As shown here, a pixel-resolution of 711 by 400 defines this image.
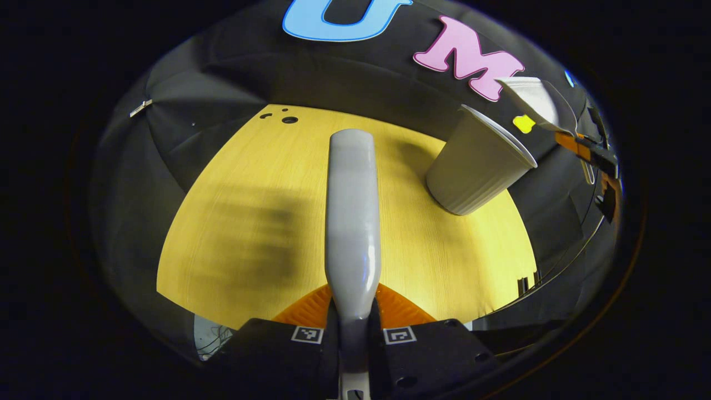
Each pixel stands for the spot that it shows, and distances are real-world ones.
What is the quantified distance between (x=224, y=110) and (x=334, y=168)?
0.66 meters

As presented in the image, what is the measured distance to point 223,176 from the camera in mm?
311

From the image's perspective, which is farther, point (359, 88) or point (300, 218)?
point (359, 88)

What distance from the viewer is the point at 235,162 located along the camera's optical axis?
13.46 inches

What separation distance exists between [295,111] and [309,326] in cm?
67.8

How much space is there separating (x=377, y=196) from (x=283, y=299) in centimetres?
22.6

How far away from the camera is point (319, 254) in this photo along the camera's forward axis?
271 millimetres

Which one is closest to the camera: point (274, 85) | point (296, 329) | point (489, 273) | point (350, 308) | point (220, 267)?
point (296, 329)

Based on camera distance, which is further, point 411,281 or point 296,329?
point 411,281

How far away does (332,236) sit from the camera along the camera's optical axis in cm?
10.4

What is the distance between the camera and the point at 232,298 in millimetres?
186

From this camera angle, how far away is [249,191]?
0.31m

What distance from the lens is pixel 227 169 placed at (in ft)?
1.07

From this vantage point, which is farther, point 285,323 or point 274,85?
point 274,85

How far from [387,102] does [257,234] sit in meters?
0.59

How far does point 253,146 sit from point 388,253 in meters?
0.43

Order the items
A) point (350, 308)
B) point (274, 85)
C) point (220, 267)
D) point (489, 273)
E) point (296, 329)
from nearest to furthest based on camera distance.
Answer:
point (296, 329), point (350, 308), point (220, 267), point (489, 273), point (274, 85)

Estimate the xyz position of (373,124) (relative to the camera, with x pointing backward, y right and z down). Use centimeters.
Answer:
(-58.2, 6.8, -32.7)

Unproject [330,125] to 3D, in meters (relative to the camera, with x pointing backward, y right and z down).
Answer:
(-0.512, -0.076, -0.282)

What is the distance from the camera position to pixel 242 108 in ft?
1.57

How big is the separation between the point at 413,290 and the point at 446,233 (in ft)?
0.55

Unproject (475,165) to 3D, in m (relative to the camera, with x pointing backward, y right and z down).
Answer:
(-0.287, 0.239, -0.086)

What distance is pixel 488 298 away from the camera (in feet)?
0.89
